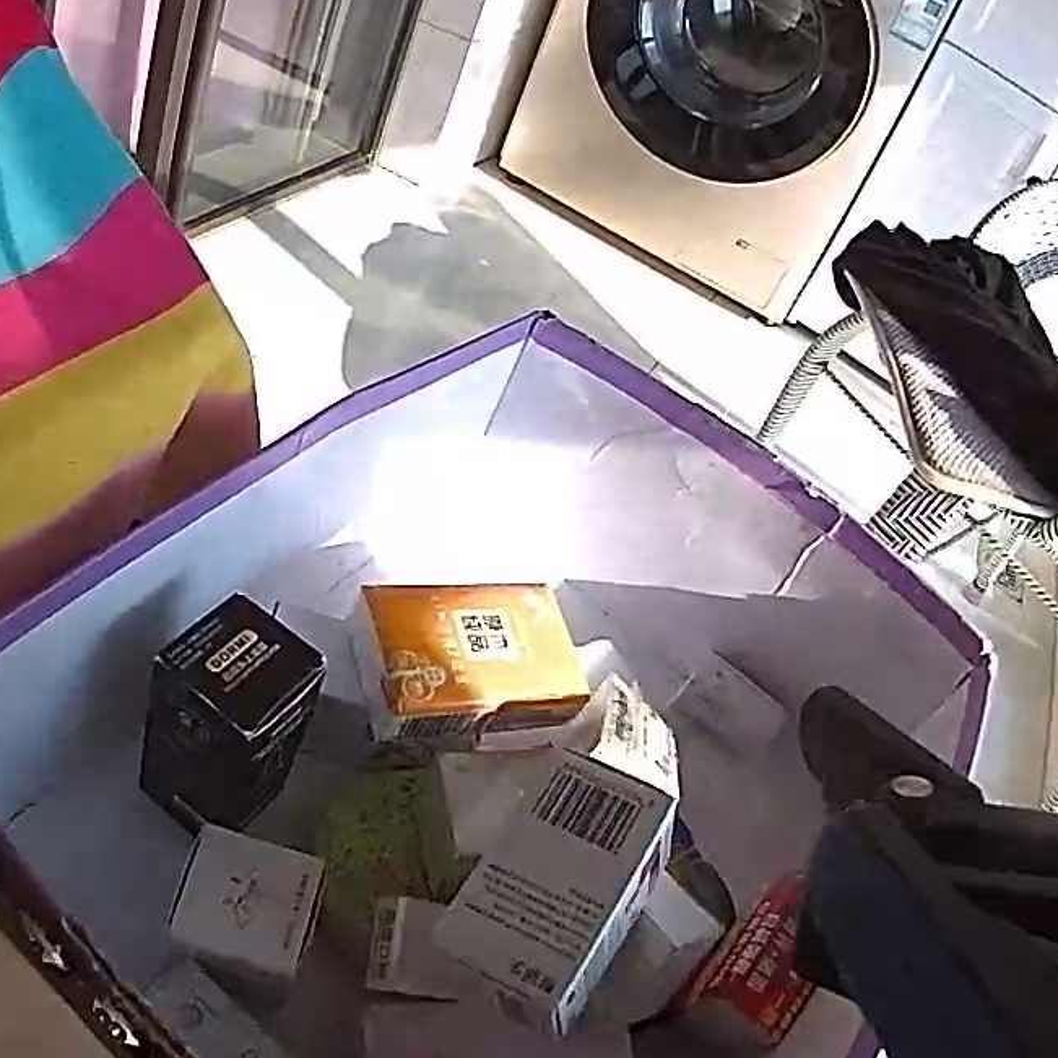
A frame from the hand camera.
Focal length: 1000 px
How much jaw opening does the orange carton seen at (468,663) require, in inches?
2.2 inches
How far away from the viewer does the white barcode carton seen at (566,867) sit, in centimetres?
26.4 centimetres
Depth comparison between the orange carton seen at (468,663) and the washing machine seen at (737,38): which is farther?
the washing machine
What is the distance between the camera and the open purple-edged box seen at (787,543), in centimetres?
39.9 centimetres
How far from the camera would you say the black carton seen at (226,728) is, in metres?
0.275 metres
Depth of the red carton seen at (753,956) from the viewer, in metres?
0.286 metres
